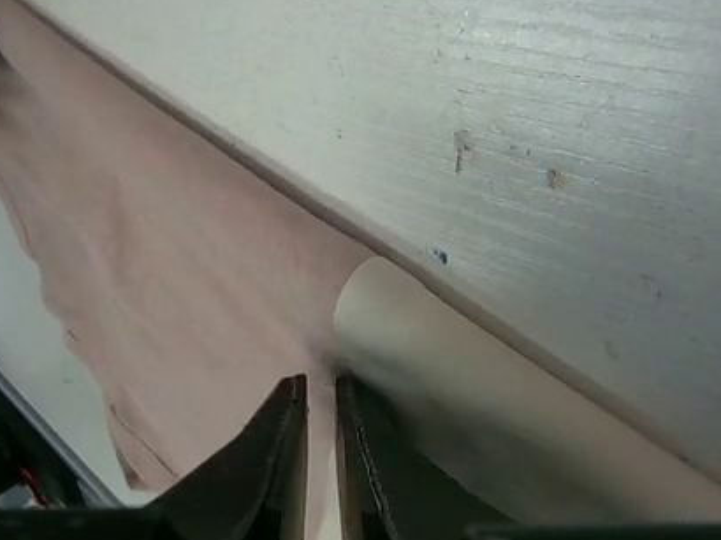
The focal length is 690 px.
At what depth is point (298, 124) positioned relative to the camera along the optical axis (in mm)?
127

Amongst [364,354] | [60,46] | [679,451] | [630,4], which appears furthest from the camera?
[60,46]

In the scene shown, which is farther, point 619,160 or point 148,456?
point 148,456

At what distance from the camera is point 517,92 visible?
0.093 m

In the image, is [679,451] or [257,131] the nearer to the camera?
[679,451]

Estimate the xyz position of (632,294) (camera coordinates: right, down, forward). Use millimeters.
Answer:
(36, 3, 95)

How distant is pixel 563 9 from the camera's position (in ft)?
0.272

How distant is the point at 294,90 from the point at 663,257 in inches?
2.69

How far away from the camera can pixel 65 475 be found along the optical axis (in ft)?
1.479

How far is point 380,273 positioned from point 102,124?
0.285 ft

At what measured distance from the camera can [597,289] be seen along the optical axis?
98mm

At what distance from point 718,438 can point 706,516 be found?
0.014 m

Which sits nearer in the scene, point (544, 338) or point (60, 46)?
point (544, 338)

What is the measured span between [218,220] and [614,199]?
0.087 meters

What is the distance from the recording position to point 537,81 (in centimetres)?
9.0

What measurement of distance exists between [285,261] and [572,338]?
5.8 cm

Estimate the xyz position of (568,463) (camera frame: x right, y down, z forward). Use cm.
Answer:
(3.3, 3.1, 11.2)

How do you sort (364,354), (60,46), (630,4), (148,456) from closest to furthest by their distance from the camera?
(630,4), (364,354), (60,46), (148,456)

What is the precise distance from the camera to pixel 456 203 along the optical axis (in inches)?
4.30

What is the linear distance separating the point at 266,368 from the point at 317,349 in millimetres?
27

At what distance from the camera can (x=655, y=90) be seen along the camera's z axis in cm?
8.0

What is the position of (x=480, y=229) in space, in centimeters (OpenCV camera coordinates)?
(1.9, -0.6, 10.8)

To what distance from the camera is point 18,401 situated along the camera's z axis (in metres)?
0.472
